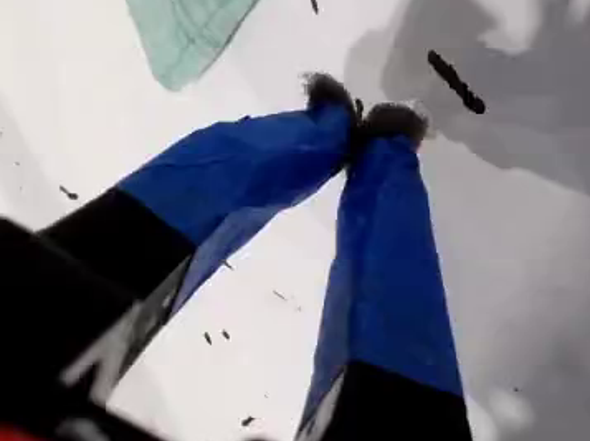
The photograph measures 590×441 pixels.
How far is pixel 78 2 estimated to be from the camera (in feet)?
0.833

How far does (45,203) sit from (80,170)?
0.118 ft

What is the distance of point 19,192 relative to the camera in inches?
12.99

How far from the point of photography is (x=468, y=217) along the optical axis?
0.563ft

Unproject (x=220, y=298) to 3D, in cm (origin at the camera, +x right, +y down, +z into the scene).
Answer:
(-2.3, 2.4, 25.1)

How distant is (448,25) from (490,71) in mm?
13

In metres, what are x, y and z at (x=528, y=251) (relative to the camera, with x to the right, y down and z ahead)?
(0.048, 0.006, 0.164)

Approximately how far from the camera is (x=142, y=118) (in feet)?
0.814

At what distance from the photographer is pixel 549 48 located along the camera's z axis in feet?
0.476

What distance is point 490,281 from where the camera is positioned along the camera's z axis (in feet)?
0.567

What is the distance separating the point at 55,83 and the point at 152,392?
0.376 ft

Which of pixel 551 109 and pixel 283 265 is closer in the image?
pixel 551 109

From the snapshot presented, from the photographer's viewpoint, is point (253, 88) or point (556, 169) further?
point (253, 88)

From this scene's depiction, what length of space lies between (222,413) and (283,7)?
0.140m

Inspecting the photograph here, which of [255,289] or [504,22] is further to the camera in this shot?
[255,289]

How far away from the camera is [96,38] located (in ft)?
0.827

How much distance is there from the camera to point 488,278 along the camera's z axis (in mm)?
173

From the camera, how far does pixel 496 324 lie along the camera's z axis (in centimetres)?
17.6

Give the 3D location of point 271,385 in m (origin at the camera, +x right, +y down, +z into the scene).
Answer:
(-0.007, 0.050, 0.245)

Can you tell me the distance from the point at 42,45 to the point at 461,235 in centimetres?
17.1
